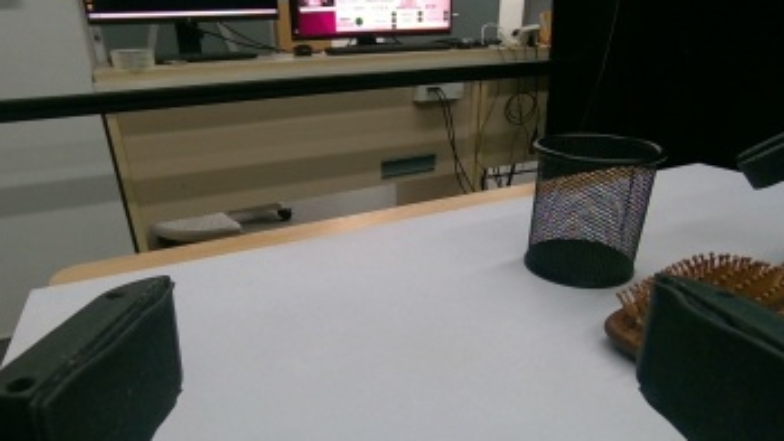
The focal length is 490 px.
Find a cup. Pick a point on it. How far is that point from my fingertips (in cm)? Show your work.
Where the fingertips would meet: pixel (396, 295), depth ≈ 11.4 cm
Cup: pixel (596, 166), depth ≈ 32.4 cm
Forward = object depth - fingertip depth = 32.4 - 11.4 = 21.0 cm
Right of the fingertips ≈ 15.2 cm
Down from the fingertips ≈ -7.3 cm
Distance = √(forward² + right² + down²) = √(21.0² + 15.2² + (-7.3)²) = 26.9 cm
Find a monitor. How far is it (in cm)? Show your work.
Location: (359, 19)
Edge pixels: (292, 20), (451, 20)
Span in the image = 451 - 292 = 159 px
Physical span ≈ 60.3 cm
Depth = focal length × physical span / span in the image = 490 × 60.3 / 159 = 185.8 cm
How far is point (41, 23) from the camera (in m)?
1.116
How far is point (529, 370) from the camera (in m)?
0.279
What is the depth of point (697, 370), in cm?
7.5
